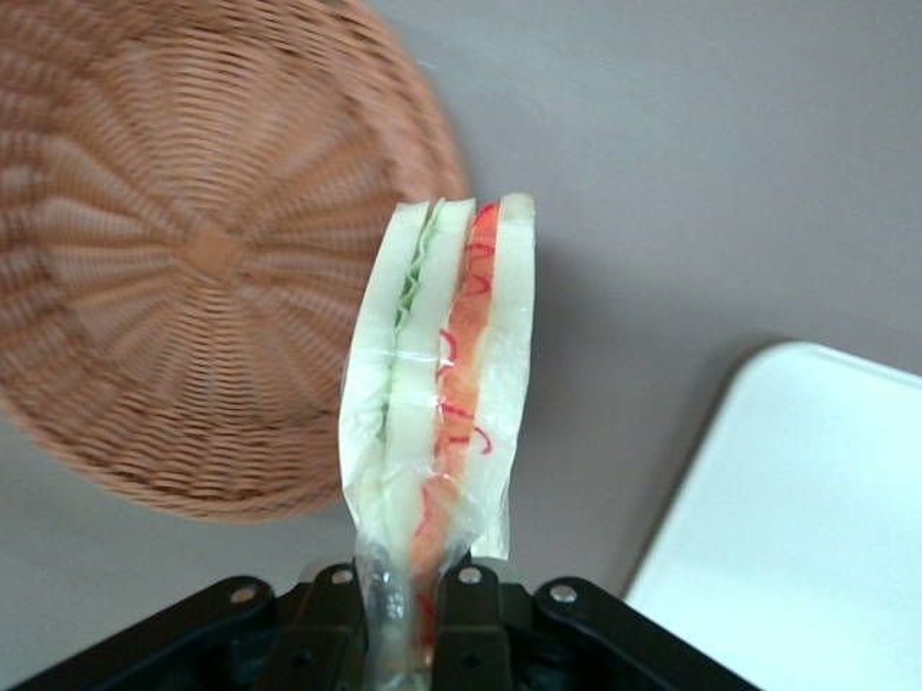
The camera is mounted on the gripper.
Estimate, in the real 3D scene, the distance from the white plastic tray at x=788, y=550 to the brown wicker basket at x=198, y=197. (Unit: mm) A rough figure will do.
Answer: 403
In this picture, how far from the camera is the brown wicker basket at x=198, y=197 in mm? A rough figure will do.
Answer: 302
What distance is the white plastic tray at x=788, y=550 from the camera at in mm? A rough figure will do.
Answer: 341
